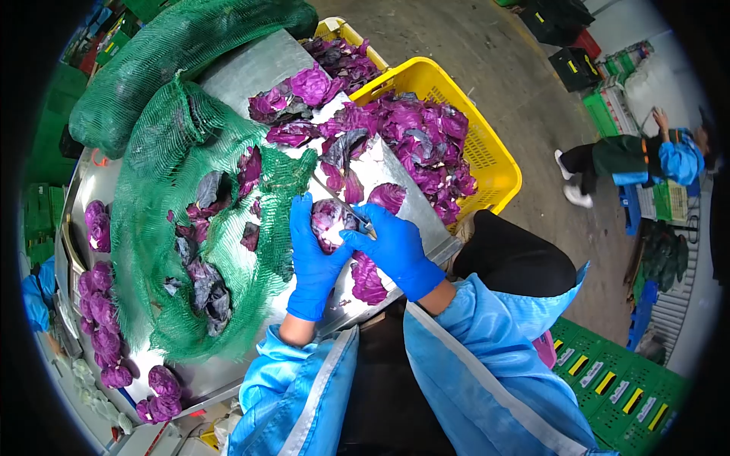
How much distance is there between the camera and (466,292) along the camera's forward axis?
1.003 feet

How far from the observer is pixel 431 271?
32.2 centimetres

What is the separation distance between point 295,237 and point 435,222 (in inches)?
10.77

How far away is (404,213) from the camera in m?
0.456

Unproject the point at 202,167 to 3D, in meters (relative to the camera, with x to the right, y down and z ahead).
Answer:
(-0.396, -0.139, 0.422)

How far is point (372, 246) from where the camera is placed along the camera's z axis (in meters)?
0.334

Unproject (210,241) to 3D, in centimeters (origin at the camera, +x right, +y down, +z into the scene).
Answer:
(-32.9, 2.8, 39.0)

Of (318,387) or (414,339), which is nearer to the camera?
(318,387)

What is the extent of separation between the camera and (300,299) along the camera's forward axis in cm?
33.5

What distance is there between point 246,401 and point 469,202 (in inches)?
38.43

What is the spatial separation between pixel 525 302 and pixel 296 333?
34.4 centimetres

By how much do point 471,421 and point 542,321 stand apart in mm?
215

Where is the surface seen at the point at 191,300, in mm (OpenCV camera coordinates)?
(-394, 160, 374)

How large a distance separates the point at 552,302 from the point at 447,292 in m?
0.163

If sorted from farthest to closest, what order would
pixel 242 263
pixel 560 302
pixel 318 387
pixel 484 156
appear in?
pixel 484 156
pixel 242 263
pixel 560 302
pixel 318 387

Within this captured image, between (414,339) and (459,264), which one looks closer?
(414,339)

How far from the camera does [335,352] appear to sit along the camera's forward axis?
0.276 metres

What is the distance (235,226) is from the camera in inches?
16.69

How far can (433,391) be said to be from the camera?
0.183m

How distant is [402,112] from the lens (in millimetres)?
641

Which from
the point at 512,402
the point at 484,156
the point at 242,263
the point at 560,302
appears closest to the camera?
the point at 512,402

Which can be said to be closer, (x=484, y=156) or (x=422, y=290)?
(x=422, y=290)

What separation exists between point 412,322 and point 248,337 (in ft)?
1.200
